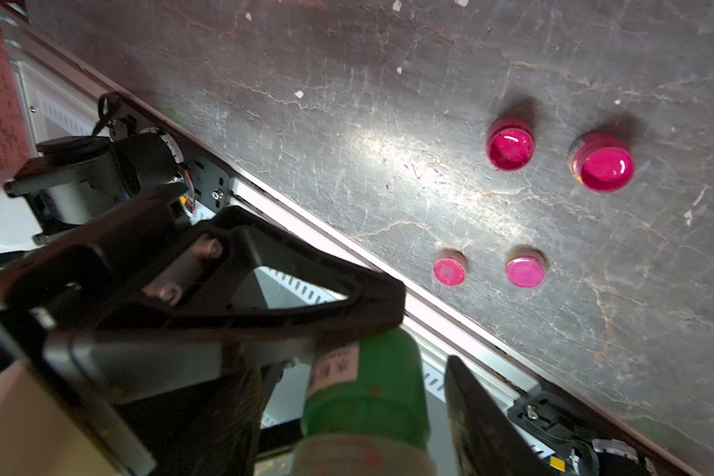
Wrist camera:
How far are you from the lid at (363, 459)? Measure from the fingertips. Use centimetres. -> 3.3 cm.
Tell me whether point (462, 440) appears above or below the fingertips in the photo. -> Below.
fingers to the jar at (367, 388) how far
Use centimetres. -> 2.5 cm.
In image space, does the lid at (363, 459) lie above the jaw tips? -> No.
